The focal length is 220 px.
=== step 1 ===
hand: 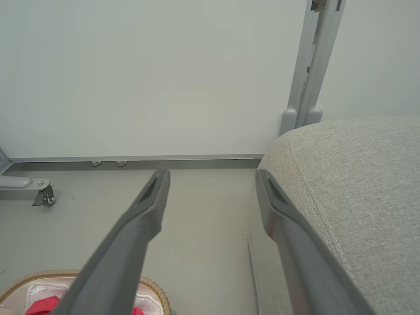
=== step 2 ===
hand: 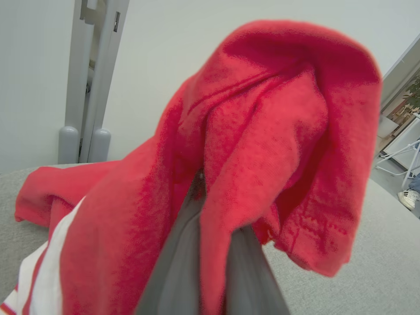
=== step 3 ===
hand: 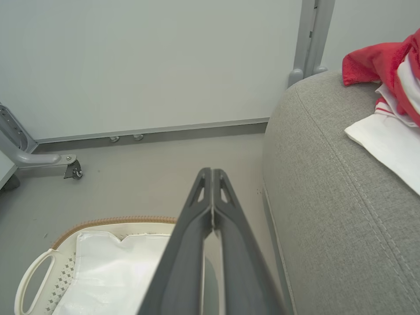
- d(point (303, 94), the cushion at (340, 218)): 207 millimetres
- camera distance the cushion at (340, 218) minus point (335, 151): -37 millimetres
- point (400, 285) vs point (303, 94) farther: point (303, 94)
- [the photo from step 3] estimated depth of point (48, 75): 618 millimetres
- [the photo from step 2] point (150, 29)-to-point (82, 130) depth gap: 83 millimetres
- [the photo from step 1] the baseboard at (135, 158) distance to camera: 712 millimetres
